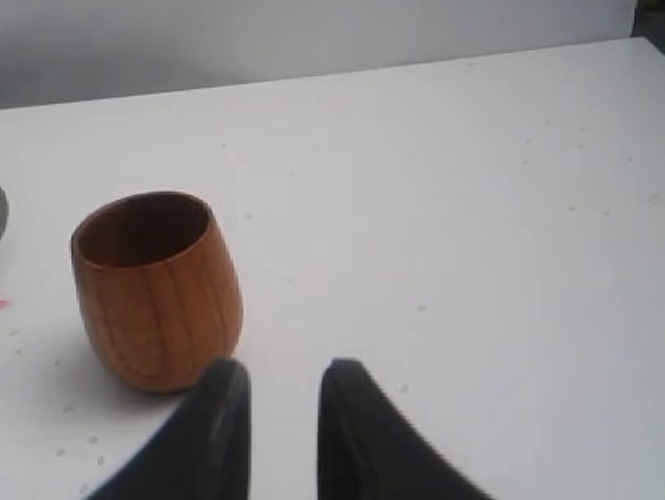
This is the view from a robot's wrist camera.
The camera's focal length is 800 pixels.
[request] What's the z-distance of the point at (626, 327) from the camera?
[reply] 40.0 centimeters
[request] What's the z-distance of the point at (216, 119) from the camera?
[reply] 64.5 centimeters
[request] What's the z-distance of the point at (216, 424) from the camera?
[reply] 9.9 centimeters
